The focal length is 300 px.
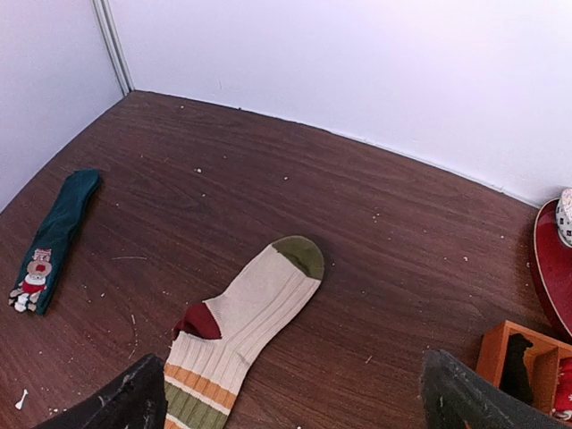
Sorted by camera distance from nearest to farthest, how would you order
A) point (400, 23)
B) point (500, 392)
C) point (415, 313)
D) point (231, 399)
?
point (500, 392)
point (231, 399)
point (415, 313)
point (400, 23)

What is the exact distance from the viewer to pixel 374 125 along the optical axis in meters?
0.48

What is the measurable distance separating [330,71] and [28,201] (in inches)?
23.77

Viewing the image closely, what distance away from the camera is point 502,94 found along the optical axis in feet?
1.11

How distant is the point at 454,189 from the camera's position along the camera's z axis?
43.5cm

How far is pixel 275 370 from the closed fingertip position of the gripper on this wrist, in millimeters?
219

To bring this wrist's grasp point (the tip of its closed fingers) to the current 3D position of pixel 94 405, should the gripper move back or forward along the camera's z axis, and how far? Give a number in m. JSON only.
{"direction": "back", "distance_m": 0.036}

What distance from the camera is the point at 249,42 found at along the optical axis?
0.46m

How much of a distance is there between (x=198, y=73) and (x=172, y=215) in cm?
32.3

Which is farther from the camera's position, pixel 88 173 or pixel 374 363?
pixel 88 173

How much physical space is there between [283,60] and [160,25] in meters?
0.29

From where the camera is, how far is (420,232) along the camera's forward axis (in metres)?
0.39

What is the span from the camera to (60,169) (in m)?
0.48

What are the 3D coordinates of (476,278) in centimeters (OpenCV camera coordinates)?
(24.4, 8.6, 33.8)

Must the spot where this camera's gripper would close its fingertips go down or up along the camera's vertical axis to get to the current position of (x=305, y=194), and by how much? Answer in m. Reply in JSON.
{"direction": "up", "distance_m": 0.080}

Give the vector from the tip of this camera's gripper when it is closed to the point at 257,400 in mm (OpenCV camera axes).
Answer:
(-34, 133, 170)

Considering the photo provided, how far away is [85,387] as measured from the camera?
0.830ft

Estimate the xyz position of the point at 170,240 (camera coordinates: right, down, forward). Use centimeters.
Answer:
(-16.0, 3.8, 38.1)

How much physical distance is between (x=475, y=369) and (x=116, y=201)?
1.786ft

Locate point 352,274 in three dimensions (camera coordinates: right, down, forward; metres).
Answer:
(0.074, 0.074, 0.350)

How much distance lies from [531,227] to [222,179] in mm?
504

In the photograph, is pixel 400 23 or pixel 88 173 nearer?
pixel 400 23

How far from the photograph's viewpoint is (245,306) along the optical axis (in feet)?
1.04

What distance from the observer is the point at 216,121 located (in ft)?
1.79

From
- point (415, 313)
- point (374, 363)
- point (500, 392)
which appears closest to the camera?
point (500, 392)

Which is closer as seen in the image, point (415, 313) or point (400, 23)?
point (415, 313)

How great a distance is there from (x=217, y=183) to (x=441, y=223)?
1.087ft
